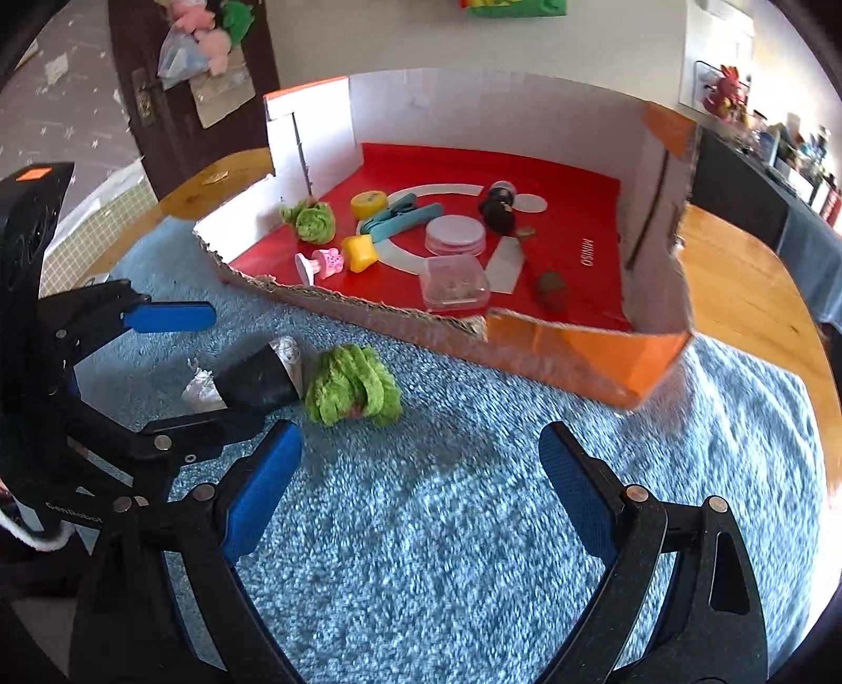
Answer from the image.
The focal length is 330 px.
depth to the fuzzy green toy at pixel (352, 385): 12.1cm.
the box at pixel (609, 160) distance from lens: 20.2cm.
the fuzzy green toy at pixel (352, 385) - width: 3.4cm.
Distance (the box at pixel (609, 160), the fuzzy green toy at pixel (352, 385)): 25.6cm.
